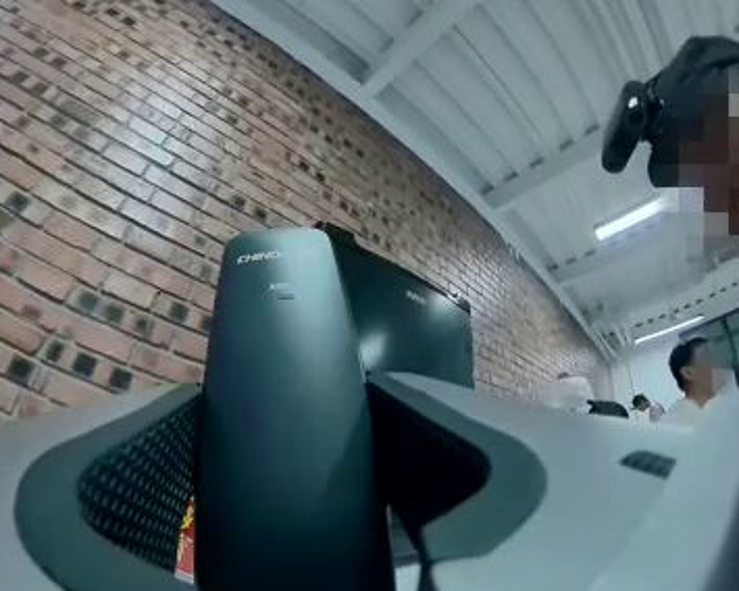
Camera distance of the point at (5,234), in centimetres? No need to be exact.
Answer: 35 centimetres
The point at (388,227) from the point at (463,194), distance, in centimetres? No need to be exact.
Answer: 112 centimetres
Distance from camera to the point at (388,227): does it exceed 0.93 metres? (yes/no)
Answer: Yes
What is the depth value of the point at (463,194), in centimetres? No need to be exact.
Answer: 222 centimetres
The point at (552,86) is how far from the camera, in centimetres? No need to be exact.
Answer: 181 centimetres
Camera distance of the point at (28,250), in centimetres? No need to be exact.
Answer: 39 centimetres
